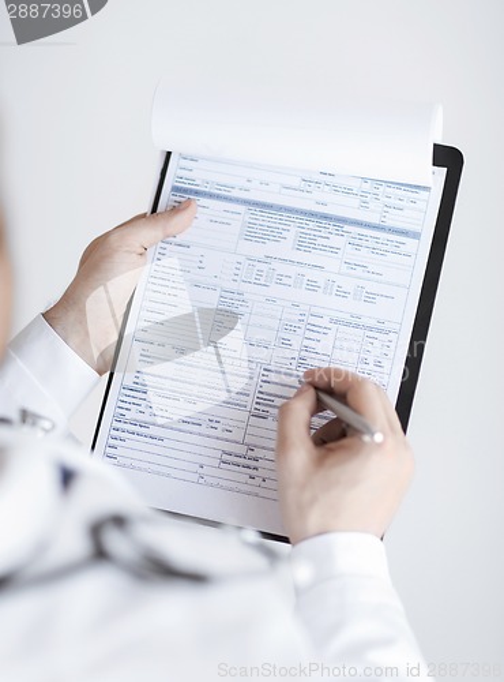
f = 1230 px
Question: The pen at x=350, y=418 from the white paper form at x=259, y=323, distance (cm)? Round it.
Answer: 12 centimeters

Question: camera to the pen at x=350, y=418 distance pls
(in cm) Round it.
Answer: 82 centimeters

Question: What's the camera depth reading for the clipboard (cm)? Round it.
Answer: 89 centimeters

